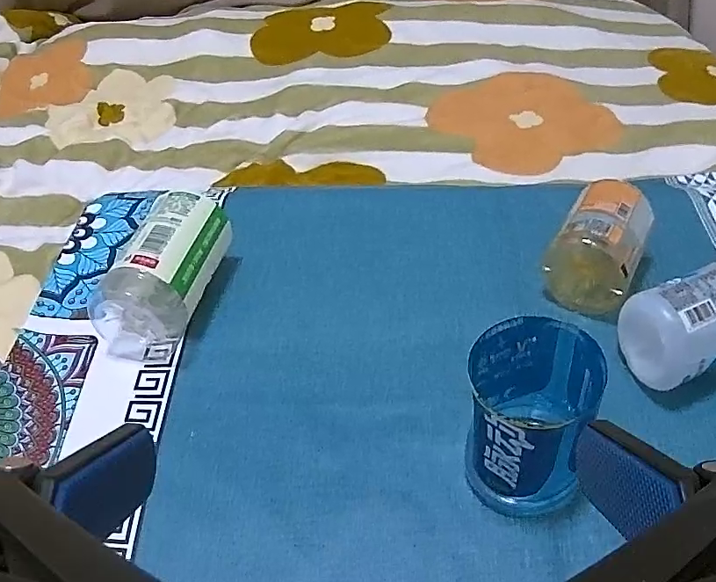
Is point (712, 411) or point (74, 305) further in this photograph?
point (74, 305)

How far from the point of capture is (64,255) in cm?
49.5

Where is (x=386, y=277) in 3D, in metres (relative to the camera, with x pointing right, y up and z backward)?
(0.020, 0.009, -0.458)

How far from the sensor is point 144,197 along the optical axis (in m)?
0.552

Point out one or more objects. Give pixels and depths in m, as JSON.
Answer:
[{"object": "teal worktop", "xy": [334, 338], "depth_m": 0.423}]

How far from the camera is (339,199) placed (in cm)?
52.8

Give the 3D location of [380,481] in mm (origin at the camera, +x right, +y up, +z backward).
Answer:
(12, -103, -346)

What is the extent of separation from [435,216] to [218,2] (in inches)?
42.62

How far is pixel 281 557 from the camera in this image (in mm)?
317

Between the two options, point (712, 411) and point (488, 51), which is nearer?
point (712, 411)

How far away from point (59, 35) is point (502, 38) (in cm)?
94.9

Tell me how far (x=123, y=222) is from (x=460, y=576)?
0.384 m

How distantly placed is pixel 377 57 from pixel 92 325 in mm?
780

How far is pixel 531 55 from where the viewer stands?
103.7 cm

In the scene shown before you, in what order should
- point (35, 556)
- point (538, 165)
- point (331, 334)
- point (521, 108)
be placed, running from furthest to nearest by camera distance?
point (521, 108) → point (538, 165) → point (331, 334) → point (35, 556)

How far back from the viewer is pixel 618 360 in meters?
0.390

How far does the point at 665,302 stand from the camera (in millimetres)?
341

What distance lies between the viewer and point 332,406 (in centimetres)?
38.5
